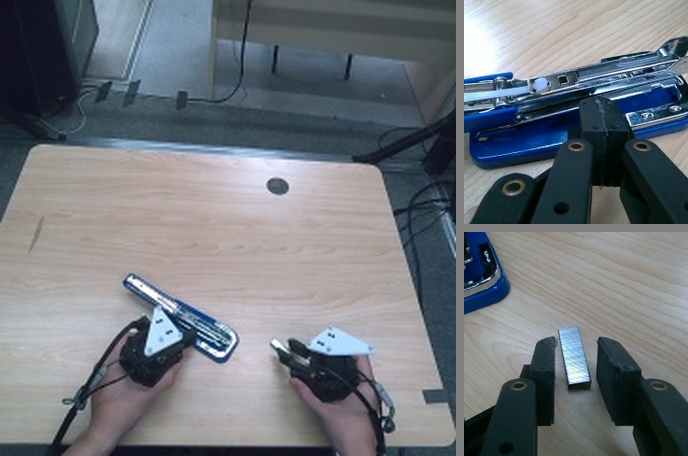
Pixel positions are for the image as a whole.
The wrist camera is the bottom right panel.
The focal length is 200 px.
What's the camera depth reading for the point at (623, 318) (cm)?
13.6 cm.
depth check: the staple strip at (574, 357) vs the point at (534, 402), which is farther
The staple strip at (574, 357).
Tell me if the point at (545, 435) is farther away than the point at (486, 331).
No.
